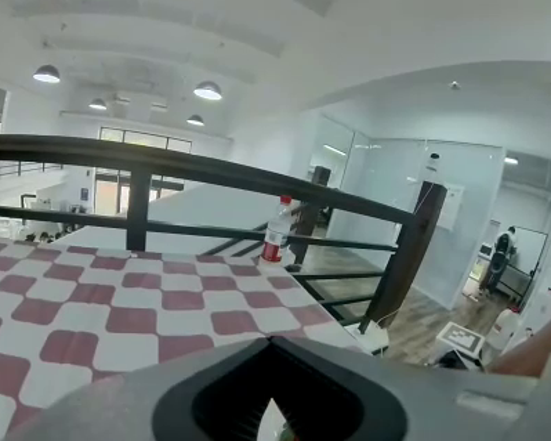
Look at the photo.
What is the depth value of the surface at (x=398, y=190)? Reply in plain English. The surface at (x=398, y=190) has a depth from the camera of 358.9 centimetres.
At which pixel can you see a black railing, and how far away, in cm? (x=232, y=170), 65.7 centimetres
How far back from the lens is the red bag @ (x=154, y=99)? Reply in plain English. The camera can't see the red bag from here.
